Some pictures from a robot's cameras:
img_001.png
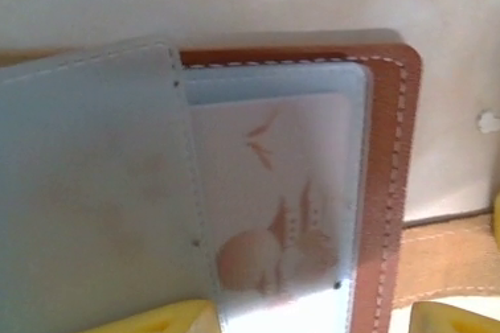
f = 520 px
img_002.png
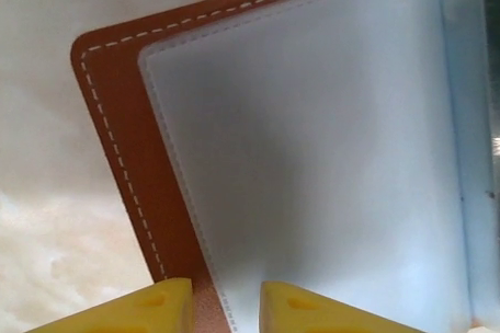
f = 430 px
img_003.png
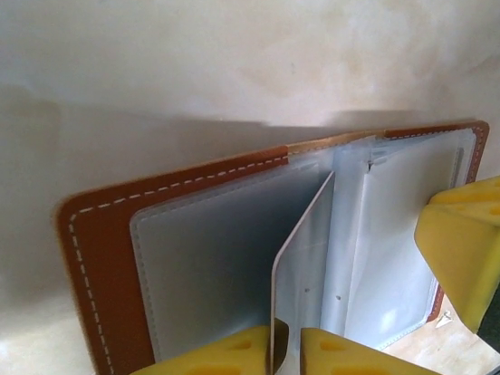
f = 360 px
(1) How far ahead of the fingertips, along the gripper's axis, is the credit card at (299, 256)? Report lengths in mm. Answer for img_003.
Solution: Roughly 30 mm
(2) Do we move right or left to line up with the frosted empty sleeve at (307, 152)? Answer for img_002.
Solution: Right
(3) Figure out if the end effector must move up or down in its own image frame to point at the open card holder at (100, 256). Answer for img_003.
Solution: Up
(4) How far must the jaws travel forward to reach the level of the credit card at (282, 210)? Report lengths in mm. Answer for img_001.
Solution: Roughly 10 mm
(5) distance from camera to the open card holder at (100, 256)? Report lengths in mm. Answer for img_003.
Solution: Roughly 88 mm
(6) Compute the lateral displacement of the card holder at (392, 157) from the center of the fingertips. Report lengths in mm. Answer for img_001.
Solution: 16 mm right
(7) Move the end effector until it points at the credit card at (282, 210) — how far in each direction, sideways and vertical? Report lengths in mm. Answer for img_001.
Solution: 5 mm left, 18 mm up
